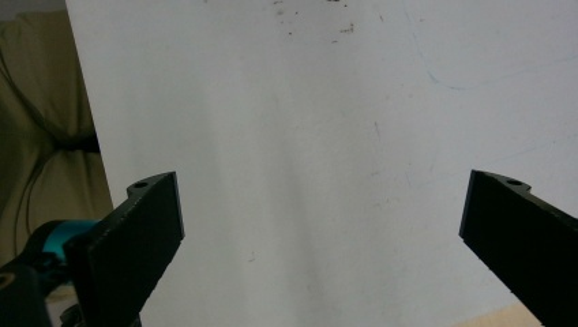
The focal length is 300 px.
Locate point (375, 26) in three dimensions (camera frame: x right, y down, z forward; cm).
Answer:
(8.2, -12.9, 27.8)

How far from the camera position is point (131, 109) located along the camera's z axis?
0.258 meters

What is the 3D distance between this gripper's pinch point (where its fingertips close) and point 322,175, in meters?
0.150

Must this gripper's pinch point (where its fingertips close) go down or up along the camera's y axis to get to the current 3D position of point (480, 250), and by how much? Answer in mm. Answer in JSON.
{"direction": "down", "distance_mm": 20}

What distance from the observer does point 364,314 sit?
9.81 inches

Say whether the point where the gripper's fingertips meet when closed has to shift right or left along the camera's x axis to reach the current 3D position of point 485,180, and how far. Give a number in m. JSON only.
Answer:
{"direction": "right", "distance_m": 0.050}

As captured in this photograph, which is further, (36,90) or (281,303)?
(36,90)

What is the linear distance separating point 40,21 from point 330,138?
397 millimetres

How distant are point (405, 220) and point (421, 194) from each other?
2.8 centimetres

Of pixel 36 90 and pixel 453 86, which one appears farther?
pixel 36 90

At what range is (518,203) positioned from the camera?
7.7cm

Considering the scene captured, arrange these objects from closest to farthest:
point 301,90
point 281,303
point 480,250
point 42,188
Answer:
point 480,250
point 281,303
point 301,90
point 42,188

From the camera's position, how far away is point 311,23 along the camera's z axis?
0.901 feet

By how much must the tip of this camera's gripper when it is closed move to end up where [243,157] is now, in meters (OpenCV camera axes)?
(-0.048, -0.011, 0.146)

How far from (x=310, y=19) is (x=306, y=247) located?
8.14 inches

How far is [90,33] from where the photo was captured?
0.263 metres

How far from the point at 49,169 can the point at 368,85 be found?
401mm

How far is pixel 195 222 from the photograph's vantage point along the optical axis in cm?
25.1

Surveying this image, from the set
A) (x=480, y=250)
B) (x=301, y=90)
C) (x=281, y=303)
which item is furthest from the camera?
(x=301, y=90)

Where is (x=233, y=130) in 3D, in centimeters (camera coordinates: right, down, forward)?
(-4.8, -2.9, 26.1)

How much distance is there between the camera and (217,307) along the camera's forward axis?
9.62 inches

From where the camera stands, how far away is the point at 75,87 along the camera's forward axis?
39.9 centimetres

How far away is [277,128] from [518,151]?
8.77 inches

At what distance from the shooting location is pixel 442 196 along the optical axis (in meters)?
0.263

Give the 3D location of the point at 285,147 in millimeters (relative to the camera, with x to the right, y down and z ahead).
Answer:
(-3, -13, 261)

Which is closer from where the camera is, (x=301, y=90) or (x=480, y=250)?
(x=480, y=250)
